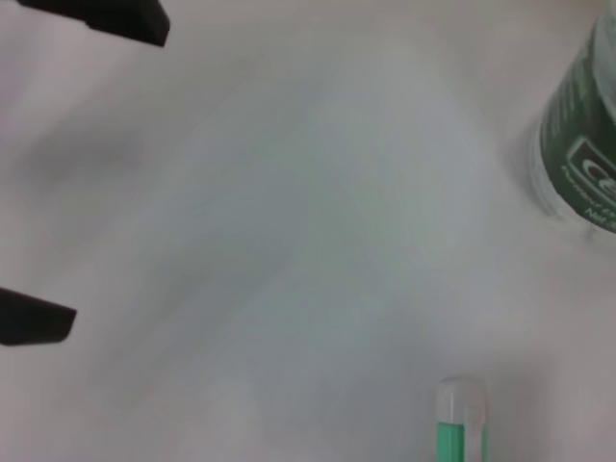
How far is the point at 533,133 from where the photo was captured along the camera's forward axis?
18.9 cm

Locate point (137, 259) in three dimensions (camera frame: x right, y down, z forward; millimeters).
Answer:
(-66, 10, 218)

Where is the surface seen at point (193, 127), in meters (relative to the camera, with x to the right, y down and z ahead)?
(-0.047, -0.041, 0.226)

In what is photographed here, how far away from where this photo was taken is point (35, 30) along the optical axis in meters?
0.247

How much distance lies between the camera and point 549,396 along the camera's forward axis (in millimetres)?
187

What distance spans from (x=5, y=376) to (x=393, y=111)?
0.568 ft

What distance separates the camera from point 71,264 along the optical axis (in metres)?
0.222

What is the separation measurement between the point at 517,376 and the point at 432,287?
0.039 metres

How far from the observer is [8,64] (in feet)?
0.805

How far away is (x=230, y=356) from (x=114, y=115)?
10.6 centimetres

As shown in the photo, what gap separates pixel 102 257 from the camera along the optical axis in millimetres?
221

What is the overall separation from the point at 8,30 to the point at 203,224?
125 mm

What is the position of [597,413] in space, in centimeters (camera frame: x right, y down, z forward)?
(8.8, 5.7, 18.4)

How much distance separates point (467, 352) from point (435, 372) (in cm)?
1.2

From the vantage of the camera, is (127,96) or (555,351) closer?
(555,351)

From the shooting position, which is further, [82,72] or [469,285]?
[82,72]

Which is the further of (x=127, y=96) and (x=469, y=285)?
(x=127, y=96)

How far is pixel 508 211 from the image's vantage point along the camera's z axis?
200mm

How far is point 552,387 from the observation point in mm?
187

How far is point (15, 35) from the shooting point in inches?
9.76

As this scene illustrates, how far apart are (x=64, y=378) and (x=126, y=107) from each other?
0.106 meters
